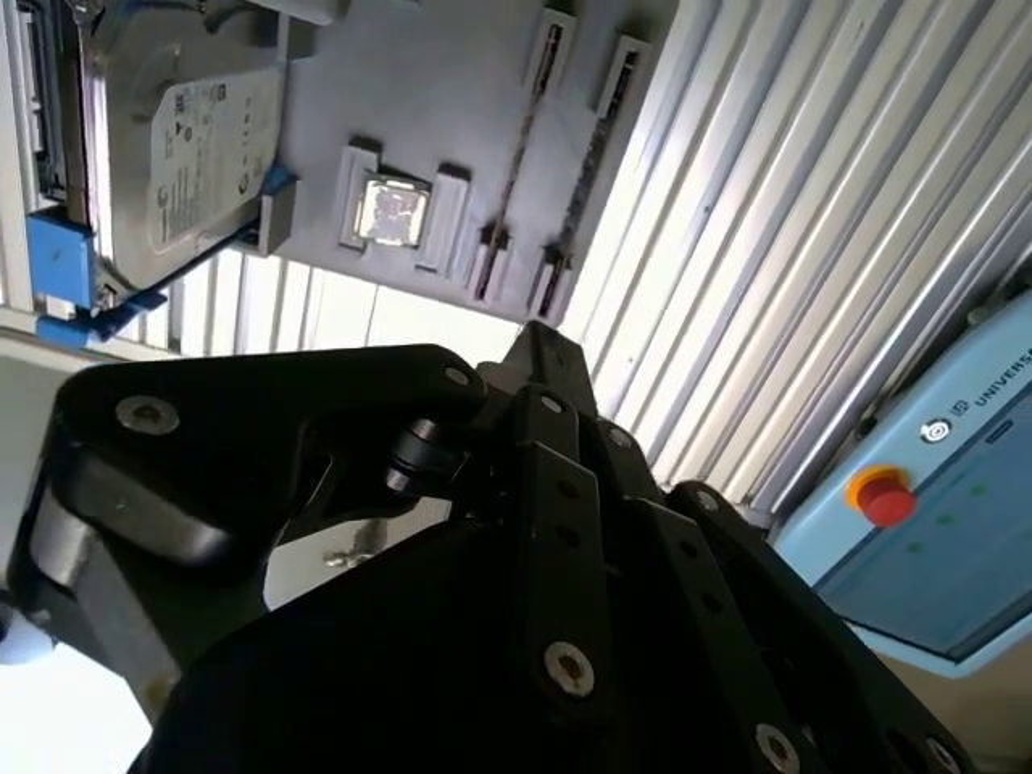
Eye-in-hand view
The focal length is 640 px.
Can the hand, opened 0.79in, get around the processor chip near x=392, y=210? no
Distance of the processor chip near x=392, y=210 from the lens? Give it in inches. around 13.1in
